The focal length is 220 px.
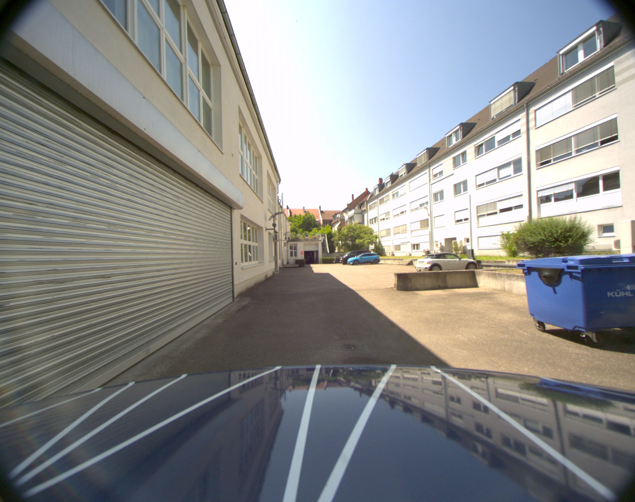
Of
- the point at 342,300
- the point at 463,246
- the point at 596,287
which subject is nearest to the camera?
the point at 596,287

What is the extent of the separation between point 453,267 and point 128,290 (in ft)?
50.1

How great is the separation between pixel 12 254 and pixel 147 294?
1736 mm

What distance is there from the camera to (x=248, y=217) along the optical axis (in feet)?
32.7

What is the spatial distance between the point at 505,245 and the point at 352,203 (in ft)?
158

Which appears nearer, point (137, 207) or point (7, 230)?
point (7, 230)

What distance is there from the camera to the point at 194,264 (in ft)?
16.6

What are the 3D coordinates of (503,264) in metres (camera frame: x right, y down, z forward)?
(11.72, 0.68, 14.12)

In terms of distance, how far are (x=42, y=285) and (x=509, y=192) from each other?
2592cm

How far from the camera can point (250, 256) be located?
11583 mm

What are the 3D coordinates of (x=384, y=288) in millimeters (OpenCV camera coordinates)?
(2909, 1536, 9895)

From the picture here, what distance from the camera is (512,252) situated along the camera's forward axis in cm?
1675

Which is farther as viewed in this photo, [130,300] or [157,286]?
[157,286]

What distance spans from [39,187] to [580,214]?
23409 mm

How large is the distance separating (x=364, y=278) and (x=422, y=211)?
70.5 feet

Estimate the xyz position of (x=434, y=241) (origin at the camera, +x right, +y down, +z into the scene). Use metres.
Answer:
(14.75, -1.52, 28.42)

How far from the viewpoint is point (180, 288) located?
4362mm

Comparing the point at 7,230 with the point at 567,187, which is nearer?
the point at 7,230

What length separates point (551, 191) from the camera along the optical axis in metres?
16.1

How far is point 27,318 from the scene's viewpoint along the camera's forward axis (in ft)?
6.62

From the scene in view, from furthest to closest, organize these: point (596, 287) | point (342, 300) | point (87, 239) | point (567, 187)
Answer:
1. point (567, 187)
2. point (342, 300)
3. point (596, 287)
4. point (87, 239)

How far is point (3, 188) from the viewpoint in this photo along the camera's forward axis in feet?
6.15

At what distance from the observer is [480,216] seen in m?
22.0
